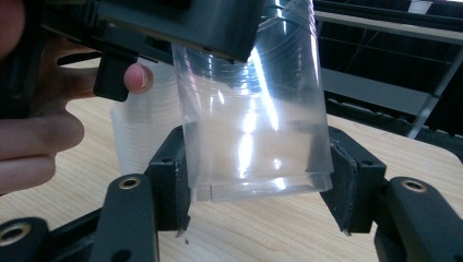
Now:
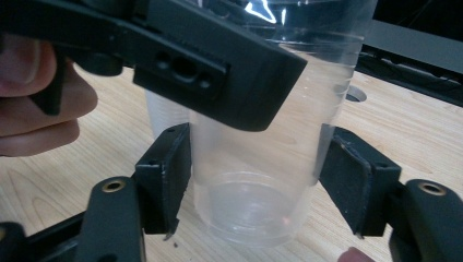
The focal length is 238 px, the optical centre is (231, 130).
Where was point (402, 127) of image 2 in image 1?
hidden
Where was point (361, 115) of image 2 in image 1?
hidden
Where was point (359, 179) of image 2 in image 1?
on the gripper
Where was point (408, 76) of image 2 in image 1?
[353, 113]
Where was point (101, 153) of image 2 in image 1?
[61, 199]
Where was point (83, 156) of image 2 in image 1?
[40, 205]
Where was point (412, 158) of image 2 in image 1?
hidden
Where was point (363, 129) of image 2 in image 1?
hidden
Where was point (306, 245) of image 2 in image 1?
out of view
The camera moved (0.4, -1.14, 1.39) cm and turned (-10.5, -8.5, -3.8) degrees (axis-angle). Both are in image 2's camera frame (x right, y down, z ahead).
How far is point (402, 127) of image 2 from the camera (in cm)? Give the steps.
Same point in image 1: hidden, so can't triangulate
Estimated depth: about 33.1 cm
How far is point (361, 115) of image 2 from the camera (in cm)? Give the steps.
Same point in image 1: hidden, so can't triangulate
Estimated depth: about 34.3 cm
